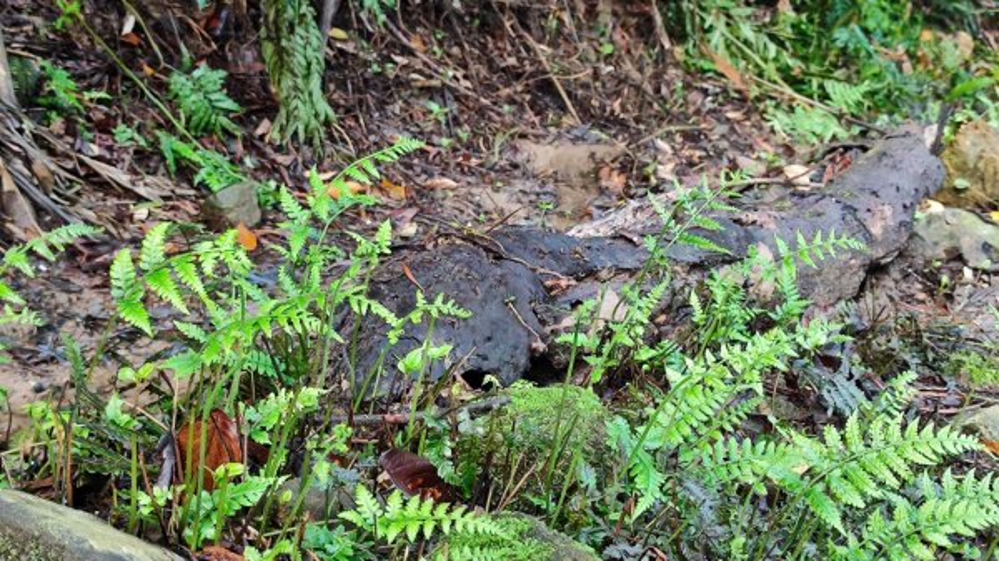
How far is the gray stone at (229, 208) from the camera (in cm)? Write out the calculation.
Endpoints: (203, 209), (261, 209)
Actual size ≈ 32.0 cm
Size in pixels = 261 − 203 = 58 px
Focal length ≈ 900 px
Depth = focal length × actual size / size in pixels = 900 × 32.0 / 58 = 496.6 cm
